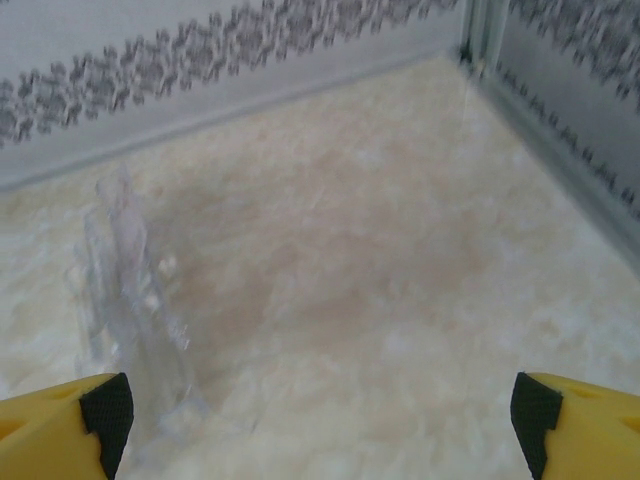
please estimate depth for the surface at (73, 98)
(in m) No need to be exact.
The distance between the lens and the surface at (73, 98) is 0.44 m.

Depth of the surface at (143, 416) from the viewer (m)? No need to be exact.
The camera is separated from the surface at (143, 416) by 0.29 m.

depth from camera for the surface at (328, 291)
(in m) No need to be exact.
From where the picture was taken, the surface at (328, 291) is about 0.33 m away.

Work out how far the surface at (475, 212) is from the camera's viewpoint. (in m) No need to be exact.
From the viewpoint of this photo, the surface at (475, 212) is 0.35 m away.

